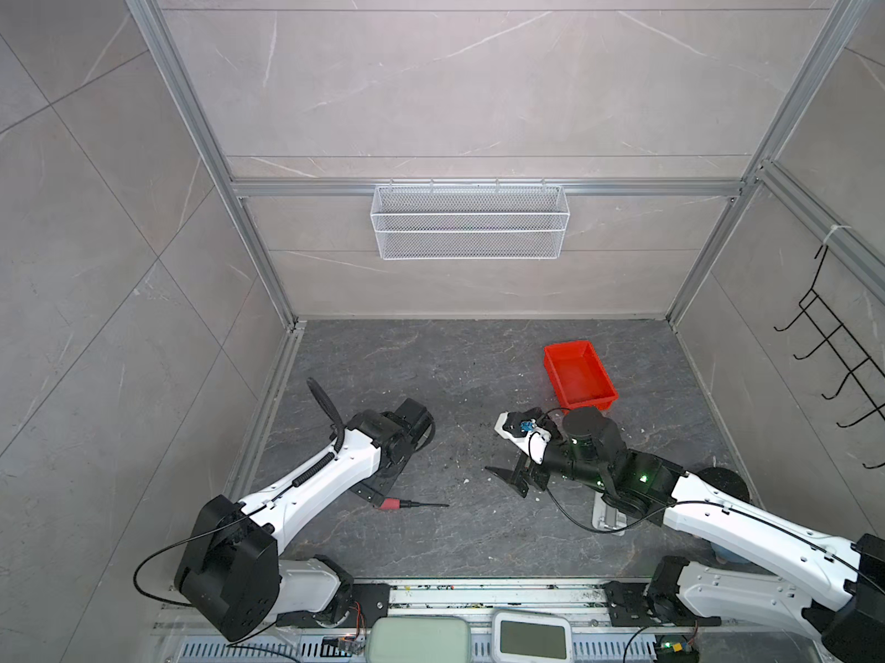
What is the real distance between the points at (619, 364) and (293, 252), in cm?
94.8
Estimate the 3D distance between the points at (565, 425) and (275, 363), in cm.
94.7
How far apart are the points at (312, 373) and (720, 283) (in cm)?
113.6
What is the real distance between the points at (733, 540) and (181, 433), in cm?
93.8
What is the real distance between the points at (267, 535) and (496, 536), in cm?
53.3
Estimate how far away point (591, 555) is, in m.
0.811
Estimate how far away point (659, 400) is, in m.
1.056
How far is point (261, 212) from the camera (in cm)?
100.4
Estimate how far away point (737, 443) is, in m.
1.021
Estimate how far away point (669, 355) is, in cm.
115.5
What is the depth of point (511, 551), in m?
0.814
